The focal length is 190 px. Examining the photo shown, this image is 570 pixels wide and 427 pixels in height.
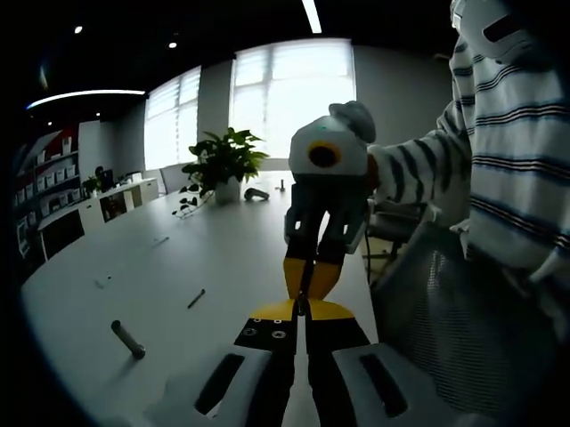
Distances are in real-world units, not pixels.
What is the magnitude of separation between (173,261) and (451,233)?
0.557 meters

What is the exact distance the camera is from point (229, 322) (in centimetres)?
24.3

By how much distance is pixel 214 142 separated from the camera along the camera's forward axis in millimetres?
759

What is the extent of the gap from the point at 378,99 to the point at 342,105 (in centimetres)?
251.3

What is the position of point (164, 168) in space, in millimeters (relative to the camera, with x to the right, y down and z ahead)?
(-1174, -433, 1316)

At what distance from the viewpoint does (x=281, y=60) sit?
2.010 m

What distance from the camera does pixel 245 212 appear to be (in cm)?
73.0

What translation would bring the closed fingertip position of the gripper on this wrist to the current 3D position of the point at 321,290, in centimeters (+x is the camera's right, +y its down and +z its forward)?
(1.5, -0.1, 2.7)

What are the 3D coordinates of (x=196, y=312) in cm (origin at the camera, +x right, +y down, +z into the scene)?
(-16.8, 15.7, 25.1)

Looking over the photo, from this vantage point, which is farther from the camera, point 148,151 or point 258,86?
point 148,151

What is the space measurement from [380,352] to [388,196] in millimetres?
221

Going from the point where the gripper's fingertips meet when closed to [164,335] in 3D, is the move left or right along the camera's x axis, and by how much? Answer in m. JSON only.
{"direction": "left", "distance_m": 0.207}

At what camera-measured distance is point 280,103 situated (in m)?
2.251

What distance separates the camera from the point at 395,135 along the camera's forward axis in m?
2.063

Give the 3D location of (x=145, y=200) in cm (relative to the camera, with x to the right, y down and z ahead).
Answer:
(-246.2, -28.0, 231.3)

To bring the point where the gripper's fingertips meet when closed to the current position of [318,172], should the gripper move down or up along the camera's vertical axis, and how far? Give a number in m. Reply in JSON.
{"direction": "up", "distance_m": 0.101}

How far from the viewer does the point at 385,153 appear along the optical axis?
0.735ft

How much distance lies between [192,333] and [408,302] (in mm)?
334

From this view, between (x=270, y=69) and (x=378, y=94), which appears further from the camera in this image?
(x=270, y=69)

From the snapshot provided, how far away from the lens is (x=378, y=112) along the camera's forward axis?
2.020 metres

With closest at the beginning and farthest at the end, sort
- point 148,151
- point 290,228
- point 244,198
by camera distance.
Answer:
1. point 290,228
2. point 244,198
3. point 148,151

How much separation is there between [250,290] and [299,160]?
25.2cm

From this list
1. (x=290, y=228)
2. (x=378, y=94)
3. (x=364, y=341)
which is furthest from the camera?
(x=378, y=94)

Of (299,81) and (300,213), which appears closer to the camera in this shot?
(300,213)

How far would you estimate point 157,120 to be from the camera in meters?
2.667

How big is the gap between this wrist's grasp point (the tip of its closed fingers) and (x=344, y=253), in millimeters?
64

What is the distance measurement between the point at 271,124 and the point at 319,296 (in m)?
2.632
